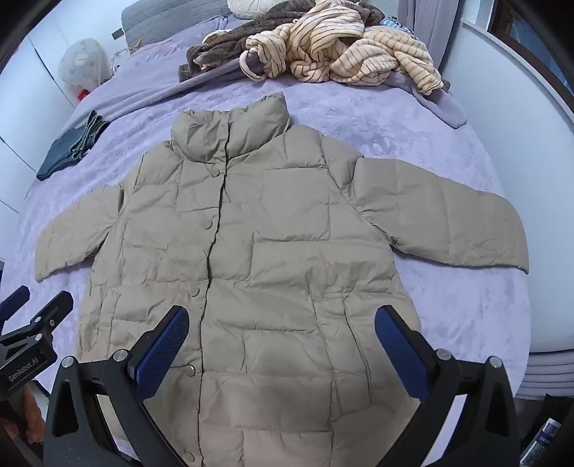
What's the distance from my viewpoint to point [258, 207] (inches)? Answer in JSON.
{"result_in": 12.1}
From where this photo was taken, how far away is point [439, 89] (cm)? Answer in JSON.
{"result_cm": 37.3}
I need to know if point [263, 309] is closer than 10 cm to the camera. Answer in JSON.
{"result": false}
